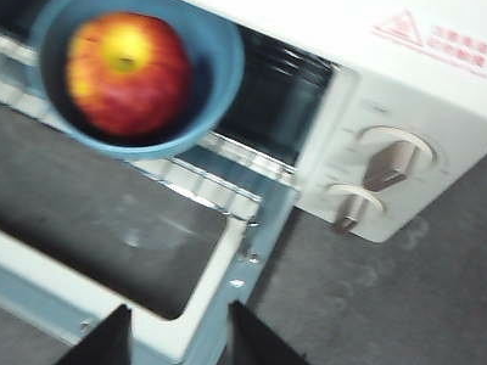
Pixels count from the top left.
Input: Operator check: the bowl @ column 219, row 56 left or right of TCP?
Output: Right
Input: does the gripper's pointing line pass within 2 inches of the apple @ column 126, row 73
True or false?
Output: True
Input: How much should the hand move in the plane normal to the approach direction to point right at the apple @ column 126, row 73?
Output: 1.2 inches to the left, then 0.9 inches up
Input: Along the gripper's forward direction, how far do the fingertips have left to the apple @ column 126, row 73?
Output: Roughly 8.0 inches
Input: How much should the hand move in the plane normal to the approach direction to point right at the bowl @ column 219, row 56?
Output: 0.9 inches to the right, then 1.1 inches up
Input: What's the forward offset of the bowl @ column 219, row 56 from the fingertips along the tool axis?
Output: Roughly 8.7 inches
